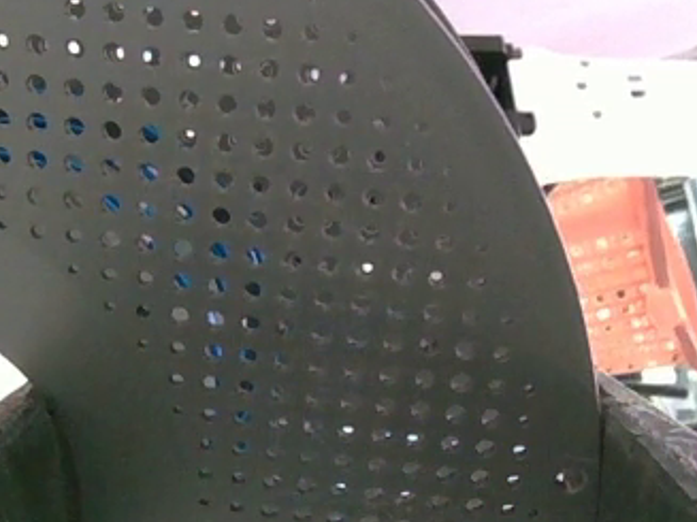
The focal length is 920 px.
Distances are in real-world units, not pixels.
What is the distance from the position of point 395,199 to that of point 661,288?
31.40 inches

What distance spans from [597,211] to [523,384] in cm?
75.9

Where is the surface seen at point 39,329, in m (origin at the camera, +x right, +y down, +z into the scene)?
(-0.042, 0.009, 0.123)

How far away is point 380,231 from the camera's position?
118mm

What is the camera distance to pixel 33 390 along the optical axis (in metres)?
0.125

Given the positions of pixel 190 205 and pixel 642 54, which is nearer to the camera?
pixel 190 205

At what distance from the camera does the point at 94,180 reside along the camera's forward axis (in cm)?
11.6

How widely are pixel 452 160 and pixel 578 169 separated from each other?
0.394m

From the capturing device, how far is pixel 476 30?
83.7cm

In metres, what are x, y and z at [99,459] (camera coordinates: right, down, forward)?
(-0.035, 0.028, 0.128)

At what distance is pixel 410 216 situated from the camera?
0.117 meters

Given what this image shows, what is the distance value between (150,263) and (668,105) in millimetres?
419

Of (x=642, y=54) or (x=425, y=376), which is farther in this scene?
(x=642, y=54)

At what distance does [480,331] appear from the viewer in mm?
121

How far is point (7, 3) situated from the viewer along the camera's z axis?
0.364ft

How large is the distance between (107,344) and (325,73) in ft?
0.152

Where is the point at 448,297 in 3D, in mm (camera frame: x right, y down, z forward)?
(13, 5, 120)

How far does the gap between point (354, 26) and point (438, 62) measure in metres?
0.011

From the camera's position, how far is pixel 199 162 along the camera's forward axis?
11.5 centimetres

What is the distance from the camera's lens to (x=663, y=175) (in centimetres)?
49.8

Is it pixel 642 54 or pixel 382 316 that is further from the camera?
pixel 642 54
